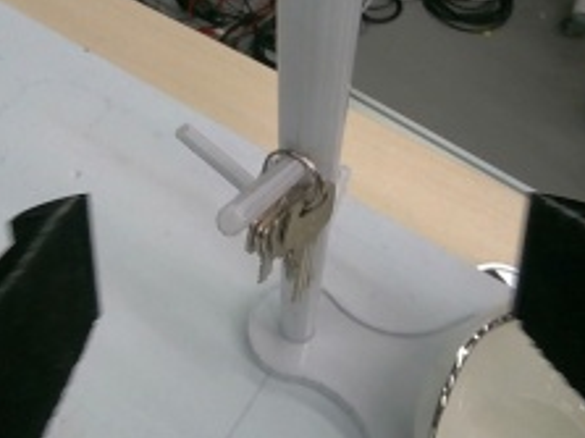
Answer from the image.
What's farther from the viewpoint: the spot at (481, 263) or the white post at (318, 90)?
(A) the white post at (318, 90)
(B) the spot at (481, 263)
B
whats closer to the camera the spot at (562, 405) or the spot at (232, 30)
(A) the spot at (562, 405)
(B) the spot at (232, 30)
A
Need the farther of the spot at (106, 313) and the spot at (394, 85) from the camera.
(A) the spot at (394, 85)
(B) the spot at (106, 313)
A
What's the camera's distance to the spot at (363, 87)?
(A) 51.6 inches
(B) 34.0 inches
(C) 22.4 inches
A
